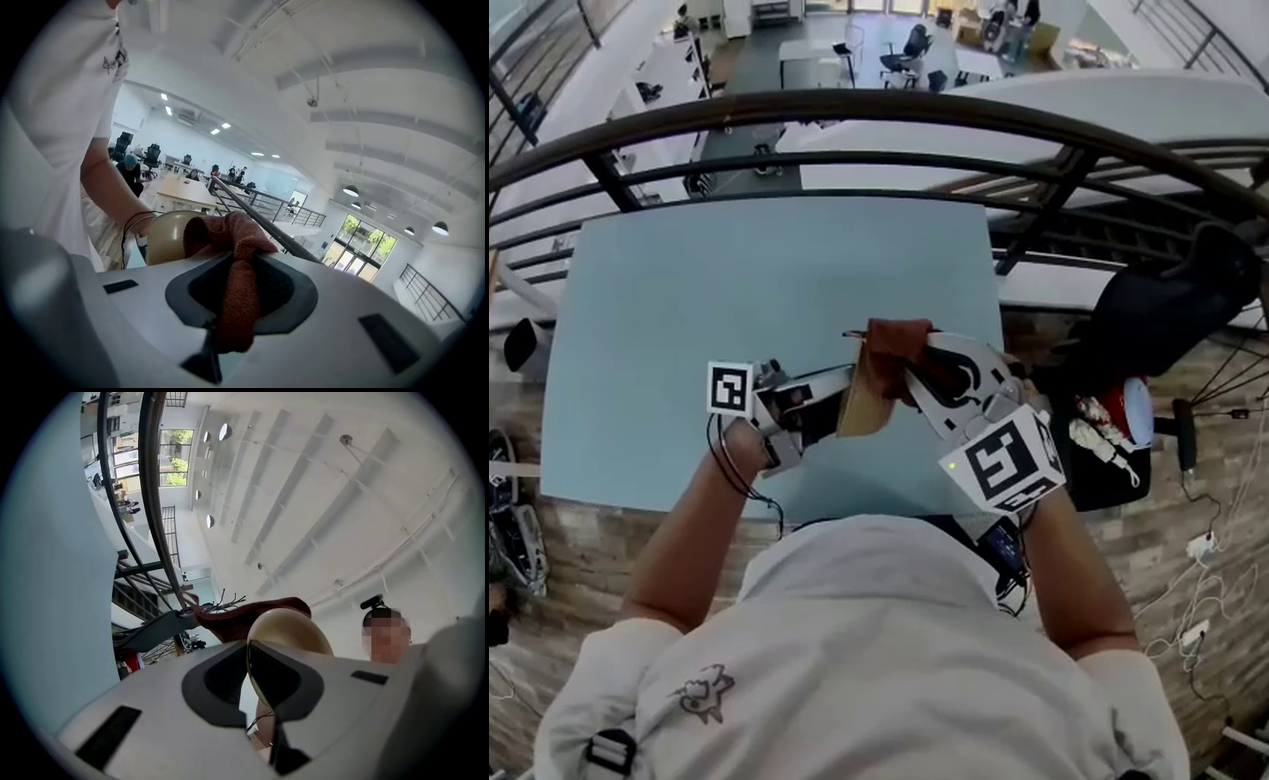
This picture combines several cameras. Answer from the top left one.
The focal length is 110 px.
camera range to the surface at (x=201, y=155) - 6.53 meters
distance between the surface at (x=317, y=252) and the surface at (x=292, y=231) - 3.56 meters
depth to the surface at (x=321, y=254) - 5.82 meters
